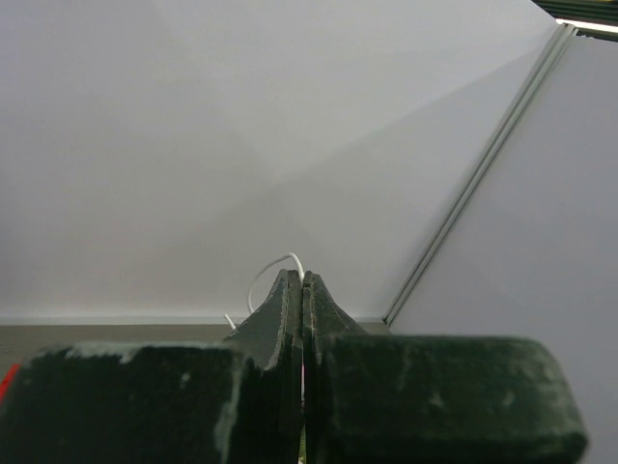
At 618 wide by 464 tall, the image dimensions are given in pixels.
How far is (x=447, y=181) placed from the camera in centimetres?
104.0

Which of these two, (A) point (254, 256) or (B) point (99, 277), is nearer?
(B) point (99, 277)

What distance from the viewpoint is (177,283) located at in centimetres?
87.1

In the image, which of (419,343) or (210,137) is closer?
(419,343)

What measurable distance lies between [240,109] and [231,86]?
1.80 inches

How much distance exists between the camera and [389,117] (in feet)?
2.81

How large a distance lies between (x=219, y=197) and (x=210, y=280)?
0.22 meters

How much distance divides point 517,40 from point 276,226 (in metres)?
0.72

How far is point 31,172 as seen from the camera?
24.87 inches

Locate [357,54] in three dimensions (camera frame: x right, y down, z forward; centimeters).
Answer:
(9.5, -35.7, 75.0)

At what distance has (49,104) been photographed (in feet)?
1.94

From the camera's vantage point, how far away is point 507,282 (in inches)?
37.17

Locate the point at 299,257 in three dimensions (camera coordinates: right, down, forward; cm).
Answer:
(-2.6, 6.0, 97.6)

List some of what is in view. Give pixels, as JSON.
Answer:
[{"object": "white cable", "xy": [269, 265]}]

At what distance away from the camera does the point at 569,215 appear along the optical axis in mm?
849

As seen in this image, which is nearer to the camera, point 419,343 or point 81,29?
point 419,343

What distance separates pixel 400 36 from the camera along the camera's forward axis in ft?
2.51

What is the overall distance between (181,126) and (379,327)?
84.9cm
